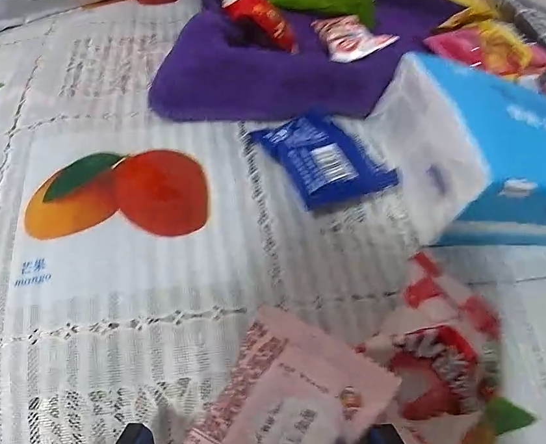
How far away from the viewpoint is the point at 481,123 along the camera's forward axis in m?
0.152

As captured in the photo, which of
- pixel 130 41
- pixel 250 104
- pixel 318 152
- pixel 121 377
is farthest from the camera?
pixel 130 41

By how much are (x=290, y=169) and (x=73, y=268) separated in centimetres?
9.8

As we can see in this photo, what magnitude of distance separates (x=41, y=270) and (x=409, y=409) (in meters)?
0.148

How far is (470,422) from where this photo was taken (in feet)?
0.383

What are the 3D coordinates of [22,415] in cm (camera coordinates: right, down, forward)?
(-8.7, 6.0, 10.5)

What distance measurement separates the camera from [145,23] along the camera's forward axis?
0.879 feet

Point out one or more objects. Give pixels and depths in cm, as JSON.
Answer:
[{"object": "red-and-white snack bag", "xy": [442, 370], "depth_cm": 12.3}, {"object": "dark blue packet", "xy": [324, 163], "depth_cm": 17.6}, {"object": "flat pink sachet", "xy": [273, 435], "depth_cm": 10.2}, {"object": "blue tissue box", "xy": [519, 163], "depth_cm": 14.5}, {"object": "purple towel", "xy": [254, 71], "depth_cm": 18.7}]

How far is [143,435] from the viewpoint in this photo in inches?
3.65

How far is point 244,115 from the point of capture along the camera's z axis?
203 millimetres

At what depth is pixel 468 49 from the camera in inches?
11.38

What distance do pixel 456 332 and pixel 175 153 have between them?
0.143 m

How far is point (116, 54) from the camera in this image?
235 mm

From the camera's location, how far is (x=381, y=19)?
331 millimetres

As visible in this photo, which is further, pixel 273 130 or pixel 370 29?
pixel 370 29

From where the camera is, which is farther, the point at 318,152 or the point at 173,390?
the point at 318,152

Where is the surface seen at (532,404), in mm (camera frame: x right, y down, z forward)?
(121, 74, 140)

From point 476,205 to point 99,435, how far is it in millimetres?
165
